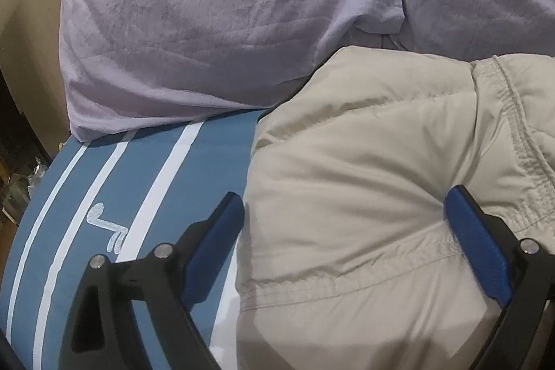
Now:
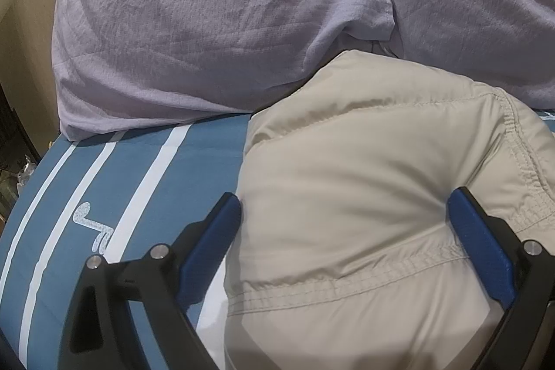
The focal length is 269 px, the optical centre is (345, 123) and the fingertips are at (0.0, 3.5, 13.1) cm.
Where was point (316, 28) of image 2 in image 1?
[326, 23]
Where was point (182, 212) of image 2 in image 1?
[196, 210]
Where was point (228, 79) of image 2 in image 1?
[239, 75]
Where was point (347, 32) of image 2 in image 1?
[357, 26]
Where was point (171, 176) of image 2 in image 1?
[184, 174]
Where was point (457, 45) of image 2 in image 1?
[467, 37]
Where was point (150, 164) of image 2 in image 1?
[164, 162]
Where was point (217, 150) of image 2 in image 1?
[229, 147]
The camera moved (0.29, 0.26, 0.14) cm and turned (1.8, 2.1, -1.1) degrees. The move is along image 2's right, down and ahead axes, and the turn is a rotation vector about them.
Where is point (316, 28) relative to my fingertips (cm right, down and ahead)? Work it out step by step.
Match in image 1: (326, 23)
Lens distortion: small
With the camera's turn undone = (326, 23) rotated by (-1.8, -2.1, 1.1) degrees = (318, 32)
Shift in y = 32 - 28 = 4 px, too small to triangulate
Depth by eye: about 28.2 cm
Right of the camera: about -3.2 cm
Down from the camera: about -10.4 cm
From the fingertips = (right, down, depth) - fingertips = (-3.2, -10.4, 28.2) - (0.0, 3.5, 13.1) = (-3.2, -13.9, 15.1) cm
Between the fingers? no
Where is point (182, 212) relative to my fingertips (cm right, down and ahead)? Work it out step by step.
Match in image 1: (196, 210)
Lens distortion: too large to triangulate
Depth by eye: about 20.4 cm
Right of the camera: about -15.0 cm
Down from the camera: about 8.3 cm
From the fingertips = (right, down, depth) - fingertips = (-15.0, 8.3, 20.4) - (0.0, 3.5, 13.1) = (-15.0, 4.8, 7.3) cm
Between the fingers? no
